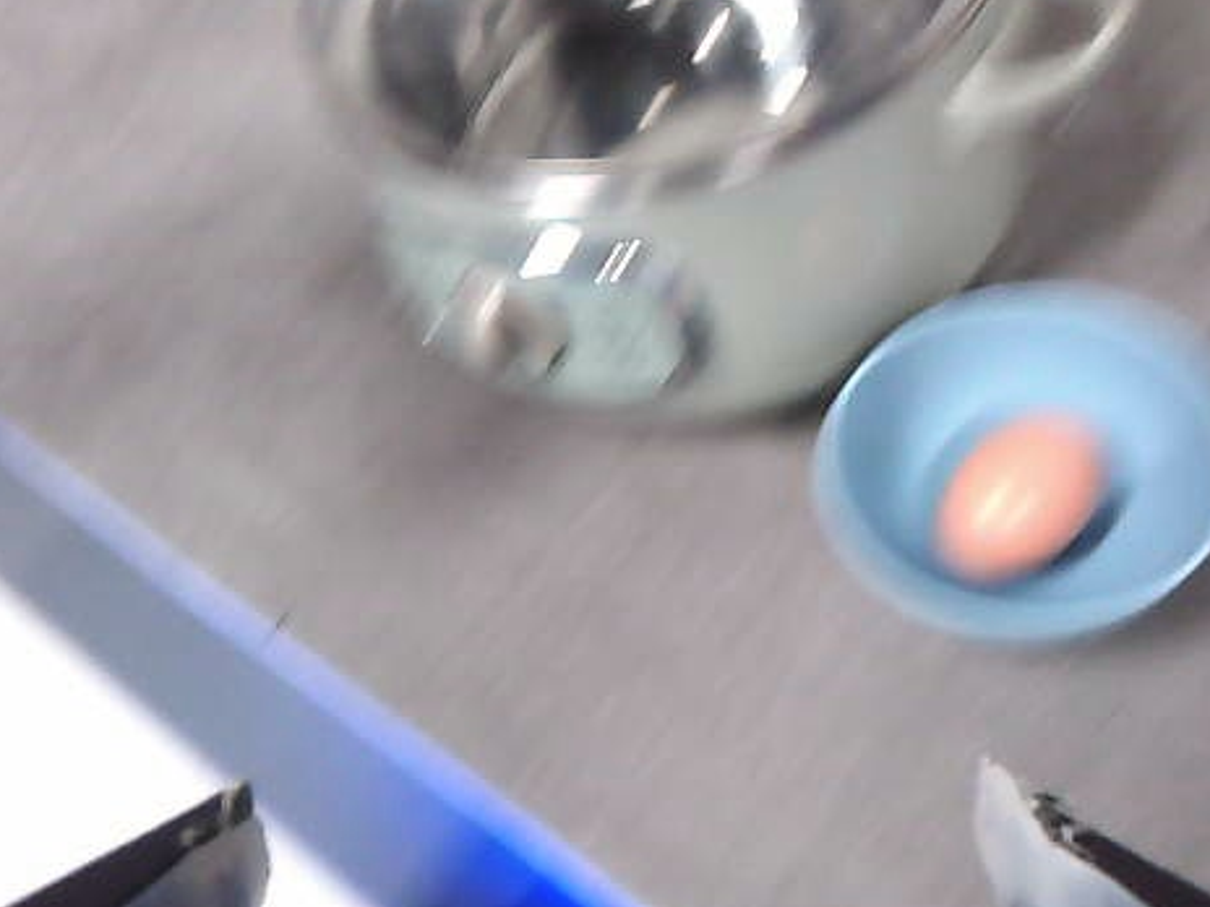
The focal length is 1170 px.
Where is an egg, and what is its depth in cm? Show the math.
Pixel: (1018, 499)
Edges: (955, 571), (1085, 426)
Apparent size = √((1085 − 955)² + (571 − 426)²) = 195 px
Physical size ≈ 6.0 cm
Depth = focal length × physical size / apparent size = 1170 × 6.0 / 195 = 36.0 cm
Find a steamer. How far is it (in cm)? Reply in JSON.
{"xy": [822, 228], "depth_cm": 35.0}
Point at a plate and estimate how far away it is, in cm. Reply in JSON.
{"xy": [1161, 397], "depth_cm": 36.9}
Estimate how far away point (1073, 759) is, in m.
0.36
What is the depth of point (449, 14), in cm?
43.4
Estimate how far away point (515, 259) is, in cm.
35.9
